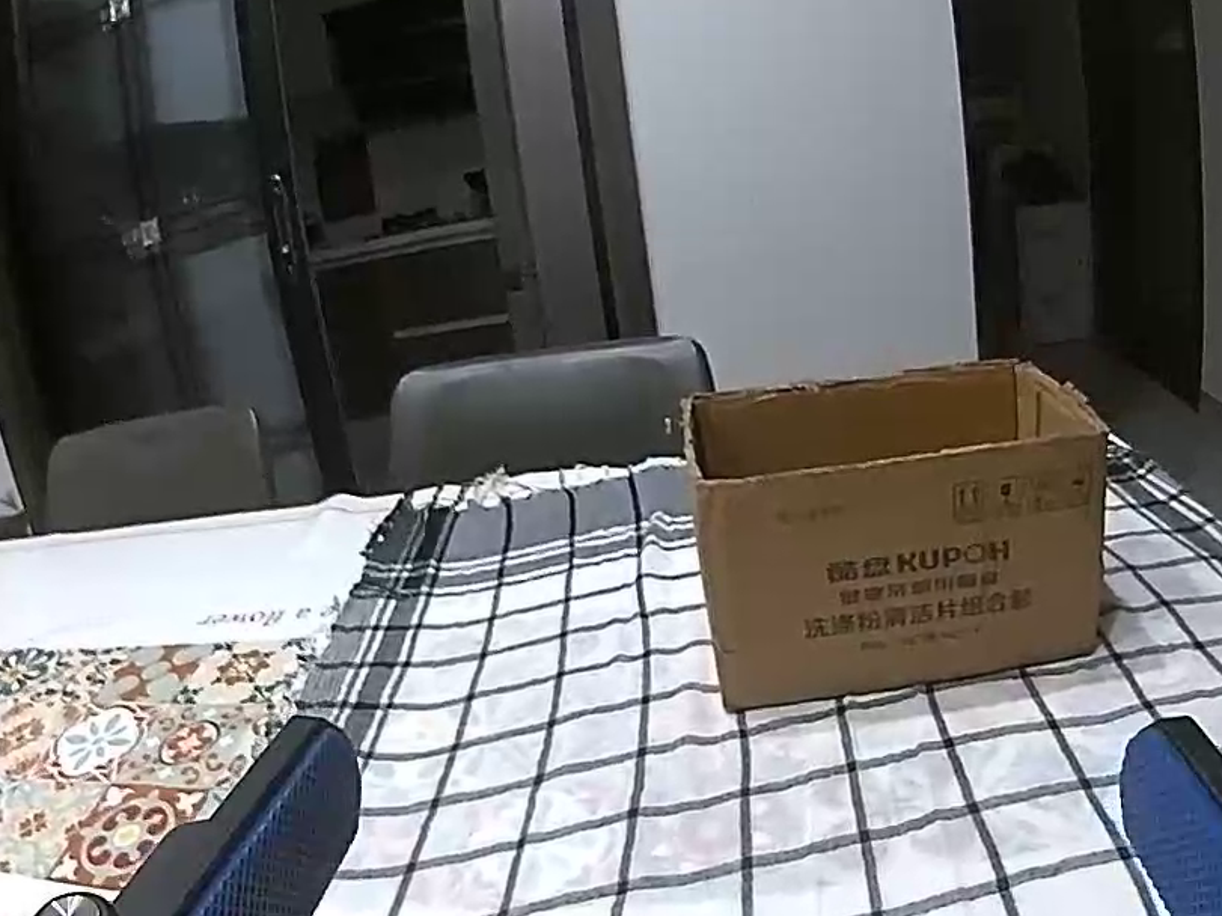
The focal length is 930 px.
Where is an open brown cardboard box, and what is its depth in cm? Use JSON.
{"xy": [897, 532], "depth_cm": 49.0}
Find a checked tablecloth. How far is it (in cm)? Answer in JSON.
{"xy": [689, 883], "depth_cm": 40.6}
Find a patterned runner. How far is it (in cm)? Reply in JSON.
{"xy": [44, 764], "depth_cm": 50.8}
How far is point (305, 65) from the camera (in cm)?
336.0
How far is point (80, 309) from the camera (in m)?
1.68
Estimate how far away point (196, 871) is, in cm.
7.6
